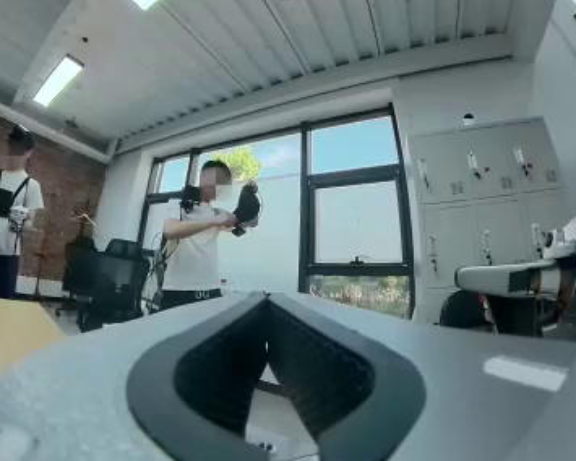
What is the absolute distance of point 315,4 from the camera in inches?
52.75

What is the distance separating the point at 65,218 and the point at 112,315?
2488mm

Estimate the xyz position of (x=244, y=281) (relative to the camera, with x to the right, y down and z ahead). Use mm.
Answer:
(-452, 548, 2598)

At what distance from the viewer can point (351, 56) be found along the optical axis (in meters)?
1.885

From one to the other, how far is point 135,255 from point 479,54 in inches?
147.67

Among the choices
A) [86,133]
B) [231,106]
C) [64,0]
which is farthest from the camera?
[86,133]

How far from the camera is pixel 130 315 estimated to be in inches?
79.72

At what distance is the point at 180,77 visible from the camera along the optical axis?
211.7 cm

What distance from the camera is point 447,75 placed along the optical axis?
5.594 ft

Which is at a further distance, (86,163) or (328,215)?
(86,163)

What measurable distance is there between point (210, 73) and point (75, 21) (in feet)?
4.747

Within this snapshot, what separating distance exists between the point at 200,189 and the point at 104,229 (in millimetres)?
3138

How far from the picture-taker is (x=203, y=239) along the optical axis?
1.464m

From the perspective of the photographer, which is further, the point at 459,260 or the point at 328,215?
the point at 328,215

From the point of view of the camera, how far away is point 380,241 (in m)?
2.107

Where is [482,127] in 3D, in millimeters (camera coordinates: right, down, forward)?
(1186, -544, 1186)

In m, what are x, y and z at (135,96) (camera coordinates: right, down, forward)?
(-1.916, -1.608, 2.392)

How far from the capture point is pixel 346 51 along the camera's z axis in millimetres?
1837

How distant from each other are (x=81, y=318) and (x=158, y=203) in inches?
84.72

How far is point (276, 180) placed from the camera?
262.1 centimetres

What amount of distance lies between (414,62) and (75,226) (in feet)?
16.785

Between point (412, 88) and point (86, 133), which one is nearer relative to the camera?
point (412, 88)

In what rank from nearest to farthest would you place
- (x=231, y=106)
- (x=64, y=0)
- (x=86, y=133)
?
1. (x=64, y=0)
2. (x=231, y=106)
3. (x=86, y=133)
